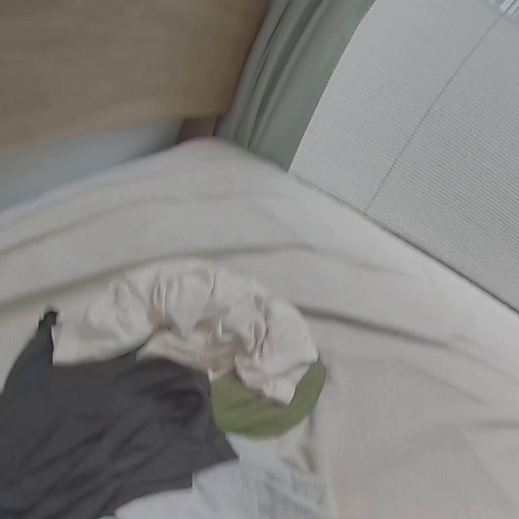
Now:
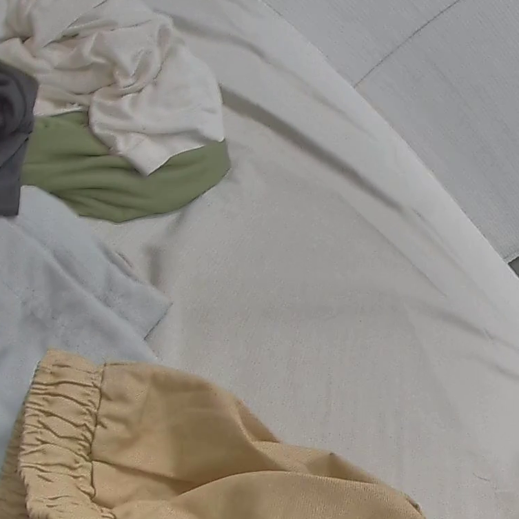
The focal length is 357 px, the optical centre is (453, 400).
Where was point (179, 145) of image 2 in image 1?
[296, 375]
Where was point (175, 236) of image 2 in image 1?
[313, 436]
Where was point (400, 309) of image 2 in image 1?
[458, 433]
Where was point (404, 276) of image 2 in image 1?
[457, 404]
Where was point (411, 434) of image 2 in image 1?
out of view
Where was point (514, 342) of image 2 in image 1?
out of view
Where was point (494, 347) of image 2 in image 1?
out of view
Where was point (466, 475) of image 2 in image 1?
out of view
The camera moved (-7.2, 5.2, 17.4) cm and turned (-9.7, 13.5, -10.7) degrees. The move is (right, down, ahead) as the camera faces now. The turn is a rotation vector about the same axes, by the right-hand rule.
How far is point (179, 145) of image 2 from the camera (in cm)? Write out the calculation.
Same point in image 1: (296, 375)
Lens distortion: too large to triangulate
Depth ≈ 19.8 cm
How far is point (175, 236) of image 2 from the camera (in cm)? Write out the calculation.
Same point in image 1: (313, 436)
Lens distortion: too large to triangulate
Depth ≈ 20.2 cm
